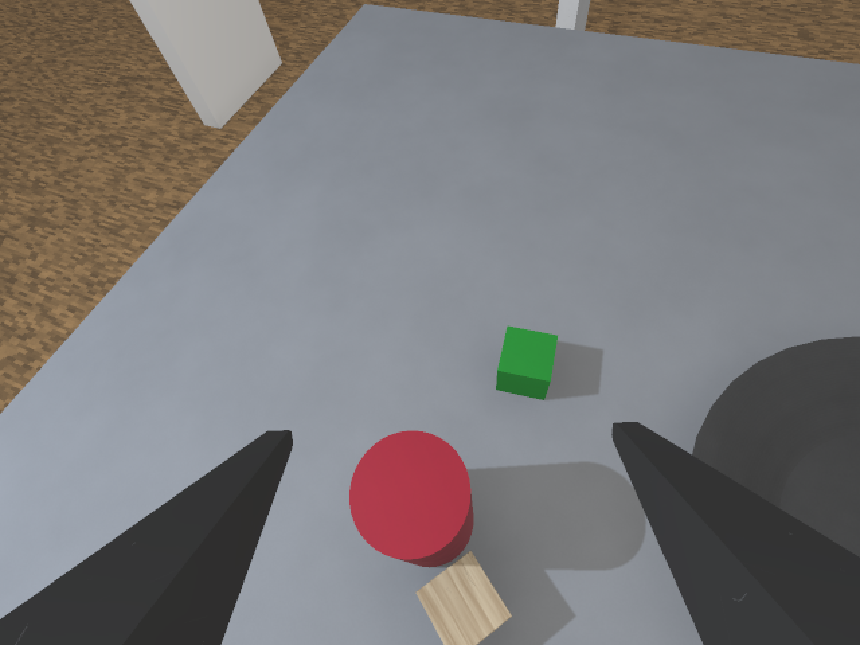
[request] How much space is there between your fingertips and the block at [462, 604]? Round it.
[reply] About 12 cm from the block at [462, 604].
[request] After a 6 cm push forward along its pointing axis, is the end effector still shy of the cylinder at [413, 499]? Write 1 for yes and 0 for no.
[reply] 0
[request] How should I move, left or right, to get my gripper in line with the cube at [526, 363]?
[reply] It's right for the cube at [526, 363].
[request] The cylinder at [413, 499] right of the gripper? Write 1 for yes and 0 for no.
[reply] 0
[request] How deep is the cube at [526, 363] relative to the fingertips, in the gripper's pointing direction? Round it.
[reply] 12 cm from the fingertips.
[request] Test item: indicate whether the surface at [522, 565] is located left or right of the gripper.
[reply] I'd say right.
